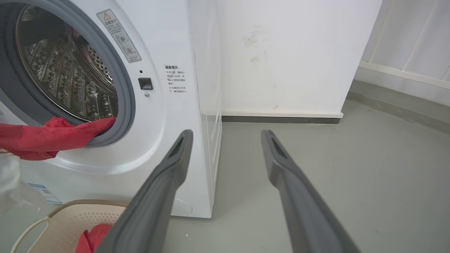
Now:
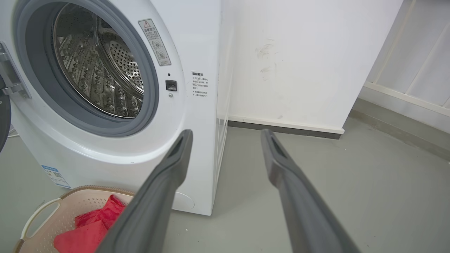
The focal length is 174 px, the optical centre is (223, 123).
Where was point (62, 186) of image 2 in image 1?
[53, 202]
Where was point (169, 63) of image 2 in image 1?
[139, 58]
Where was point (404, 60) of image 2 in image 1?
[398, 36]
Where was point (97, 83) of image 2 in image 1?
[78, 91]
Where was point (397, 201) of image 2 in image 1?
[404, 182]
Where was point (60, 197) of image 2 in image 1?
[48, 216]
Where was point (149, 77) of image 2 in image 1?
[120, 77]
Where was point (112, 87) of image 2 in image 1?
[95, 93]
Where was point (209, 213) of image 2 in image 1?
[208, 216]
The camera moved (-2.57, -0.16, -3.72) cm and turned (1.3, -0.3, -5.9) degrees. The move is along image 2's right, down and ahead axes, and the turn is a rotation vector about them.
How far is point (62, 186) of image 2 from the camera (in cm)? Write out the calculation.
Same point in image 1: (53, 202)
Lens distortion: too large to triangulate
Depth ≈ 62.9 cm
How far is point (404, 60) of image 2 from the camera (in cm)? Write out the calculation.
Same point in image 1: (398, 36)
Lens distortion: too large to triangulate
Depth ≈ 110.6 cm
